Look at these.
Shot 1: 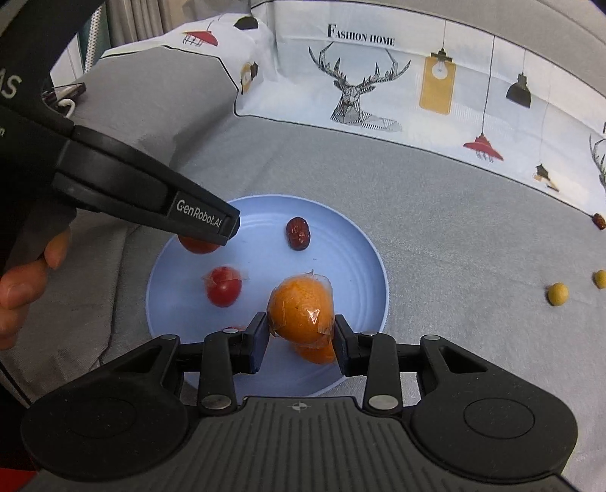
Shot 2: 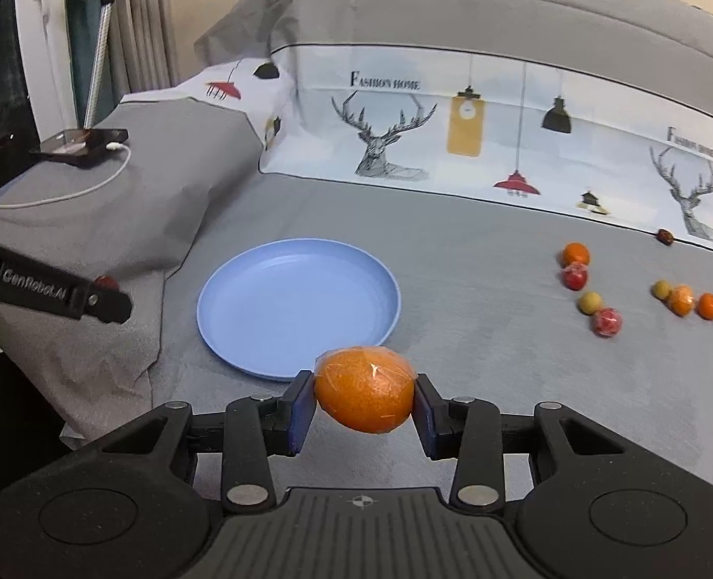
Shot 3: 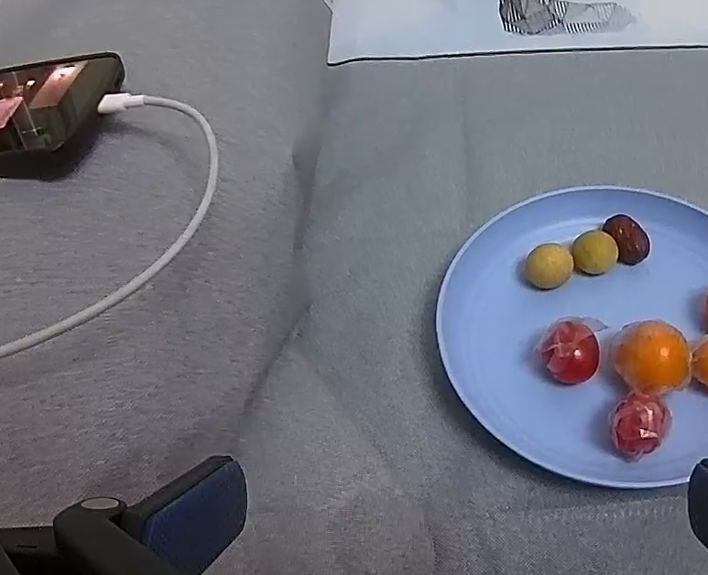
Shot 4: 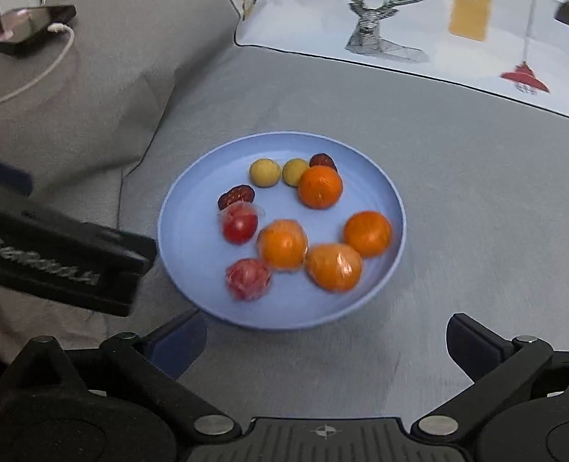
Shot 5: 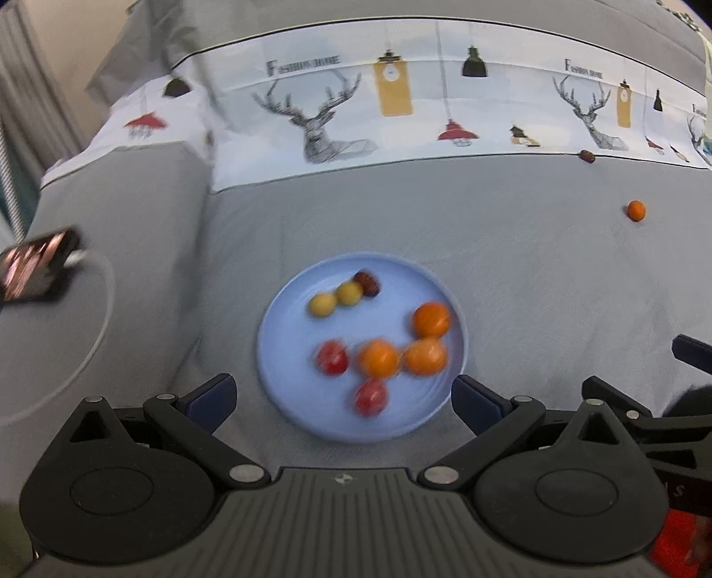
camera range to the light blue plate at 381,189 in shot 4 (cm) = 31.6
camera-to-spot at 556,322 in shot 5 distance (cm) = 31.7
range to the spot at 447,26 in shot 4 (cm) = 48.8
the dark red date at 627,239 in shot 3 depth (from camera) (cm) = 37.3
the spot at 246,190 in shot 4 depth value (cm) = 32.3
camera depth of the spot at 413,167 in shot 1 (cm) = 35.7
